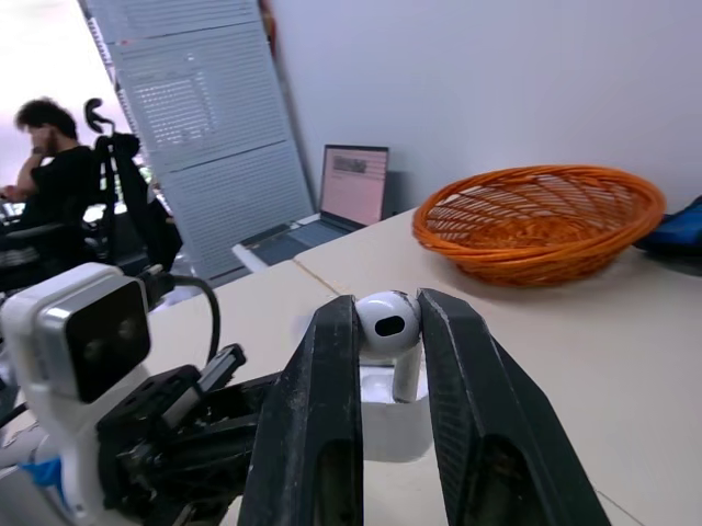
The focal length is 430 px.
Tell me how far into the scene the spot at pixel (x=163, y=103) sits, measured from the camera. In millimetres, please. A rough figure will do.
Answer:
Approximately 1330 millimeters.
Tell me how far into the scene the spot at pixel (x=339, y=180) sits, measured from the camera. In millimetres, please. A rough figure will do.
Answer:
Approximately 1233 millimeters.
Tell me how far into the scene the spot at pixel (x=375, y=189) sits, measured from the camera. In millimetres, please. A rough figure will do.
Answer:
Approximately 1071 millimeters.
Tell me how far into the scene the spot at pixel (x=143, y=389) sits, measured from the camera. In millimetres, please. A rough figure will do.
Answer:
Approximately 184 millimeters.
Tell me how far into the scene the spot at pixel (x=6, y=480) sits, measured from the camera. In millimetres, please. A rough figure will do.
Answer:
Approximately 184 millimeters.
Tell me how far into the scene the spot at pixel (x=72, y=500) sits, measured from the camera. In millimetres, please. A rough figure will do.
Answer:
Approximately 162 millimeters.
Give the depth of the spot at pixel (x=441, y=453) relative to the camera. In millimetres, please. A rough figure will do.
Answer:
Approximately 74 millimeters.
